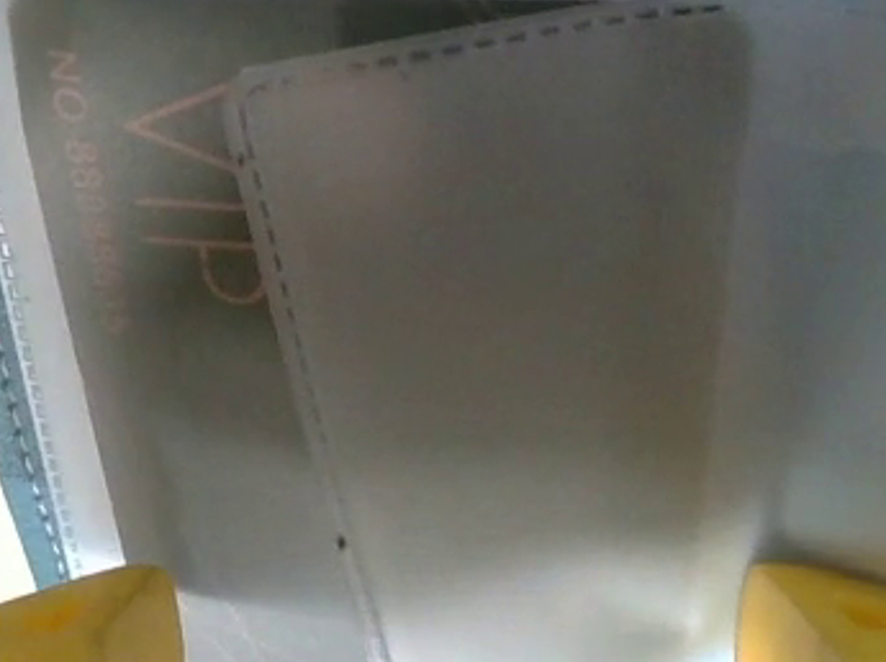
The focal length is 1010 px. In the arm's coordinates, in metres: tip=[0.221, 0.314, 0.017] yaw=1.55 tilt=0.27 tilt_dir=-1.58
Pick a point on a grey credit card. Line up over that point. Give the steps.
Grey credit card: pixel (134, 378)
Where the gripper would land: (470, 585)
Gap right in the picture: about -0.032 m
Gap up in the picture: about 0.017 m
Picture right, in the arm's axes = (cos(yaw), sin(yaw)) = (cos(1.55), sin(1.55)) = (0.021, 1.000)
Picture up, in the arm's axes = (-sin(yaw), cos(yaw)) = (-1.000, 0.021)
Move = gap right * picture right + gap up * picture up = -0.032 * (0.021, 1.000) + 0.017 * (-1.000, 0.021) = (-0.018, -0.032) m
Goal = tip + move = (0.221, 0.314) + (-0.018, -0.032) = (0.203, 0.282) m
Distance to move = sqrt((-0.018)^2 + (-0.032)^2) = 0.037 m
Lined up before moving (within 0.02 m)? 0.037 >= 0.02, so no
